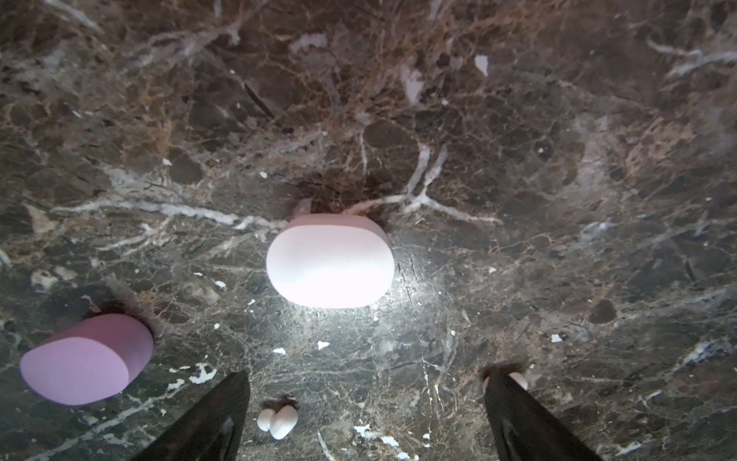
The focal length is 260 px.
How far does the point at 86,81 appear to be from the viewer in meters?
0.113

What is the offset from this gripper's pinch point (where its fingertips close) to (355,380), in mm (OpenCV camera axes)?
(-6, 40, 82)

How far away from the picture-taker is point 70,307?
6.04 inches

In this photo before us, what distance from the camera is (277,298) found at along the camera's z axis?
0.153m

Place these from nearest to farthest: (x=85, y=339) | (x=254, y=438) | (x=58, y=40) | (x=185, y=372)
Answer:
(x=58, y=40) < (x=85, y=339) < (x=185, y=372) < (x=254, y=438)

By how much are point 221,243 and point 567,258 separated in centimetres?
19.2

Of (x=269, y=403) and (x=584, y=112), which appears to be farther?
(x=269, y=403)

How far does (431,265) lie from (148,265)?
0.522 ft

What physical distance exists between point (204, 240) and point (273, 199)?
0.045m

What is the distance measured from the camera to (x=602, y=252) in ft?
0.474

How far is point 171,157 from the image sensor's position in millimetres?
125

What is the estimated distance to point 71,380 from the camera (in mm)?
140

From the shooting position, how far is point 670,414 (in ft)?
0.624

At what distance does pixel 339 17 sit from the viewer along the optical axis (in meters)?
0.106

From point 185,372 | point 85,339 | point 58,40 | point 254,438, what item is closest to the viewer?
point 58,40

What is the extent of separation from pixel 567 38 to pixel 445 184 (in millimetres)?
73

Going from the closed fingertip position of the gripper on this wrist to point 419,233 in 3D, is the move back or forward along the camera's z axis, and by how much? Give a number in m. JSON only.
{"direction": "forward", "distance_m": 0.046}

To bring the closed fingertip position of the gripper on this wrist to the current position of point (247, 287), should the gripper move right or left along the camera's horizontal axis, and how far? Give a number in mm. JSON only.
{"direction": "left", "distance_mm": 68}

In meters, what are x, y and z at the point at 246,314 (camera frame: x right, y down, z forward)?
(-0.072, 0.042, 0.157)

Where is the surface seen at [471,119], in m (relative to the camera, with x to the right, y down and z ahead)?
(0.049, -0.052, 0.120)

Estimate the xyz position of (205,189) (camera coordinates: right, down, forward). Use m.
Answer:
(-0.081, -0.024, 0.130)

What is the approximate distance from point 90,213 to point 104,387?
0.090 meters

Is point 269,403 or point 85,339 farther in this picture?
point 269,403

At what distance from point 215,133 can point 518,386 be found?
0.154m

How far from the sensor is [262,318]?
6.22 inches

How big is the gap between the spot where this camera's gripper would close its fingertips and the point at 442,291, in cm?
7.8

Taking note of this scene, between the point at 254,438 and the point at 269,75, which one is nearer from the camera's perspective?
the point at 269,75
